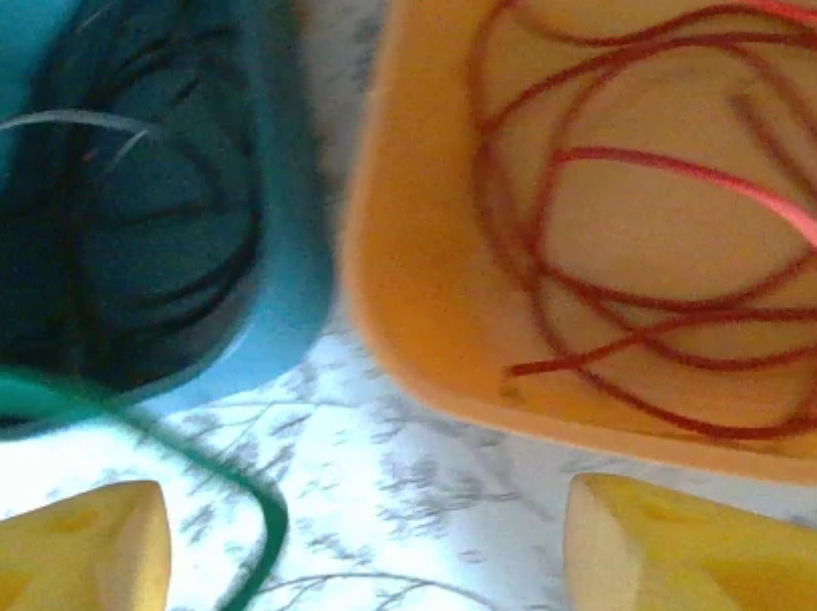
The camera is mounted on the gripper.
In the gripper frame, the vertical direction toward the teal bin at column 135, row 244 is down.
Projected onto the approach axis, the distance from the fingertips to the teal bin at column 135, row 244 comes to 24.8 centimetres.
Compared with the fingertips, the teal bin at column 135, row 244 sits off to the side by 9.9 centimetres left.
